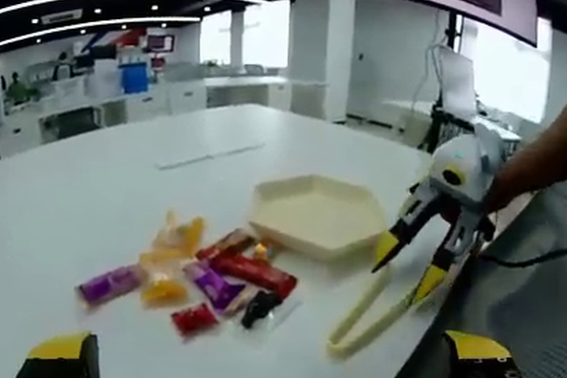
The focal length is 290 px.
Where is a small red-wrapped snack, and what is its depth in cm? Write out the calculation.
Position in the image: (256, 271)
Endpoints: (218, 257), (293, 288)
Size in pixels = sqrt((293 - 218)^2 + (288 - 257)^2) = 81 px
Real size ≈ 9.1 cm
Depth = focal length * real size / size in pixels = 290 * 9.1 / 81 = 32.6 cm
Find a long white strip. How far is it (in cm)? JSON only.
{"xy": [152, 18], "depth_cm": 540.8}
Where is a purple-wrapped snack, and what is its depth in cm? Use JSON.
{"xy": [115, 284], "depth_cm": 27.6}
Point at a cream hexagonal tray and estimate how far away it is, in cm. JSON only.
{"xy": [323, 217], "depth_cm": 44.0}
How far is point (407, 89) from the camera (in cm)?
410.0
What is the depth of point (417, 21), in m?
3.498
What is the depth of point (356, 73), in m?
4.639
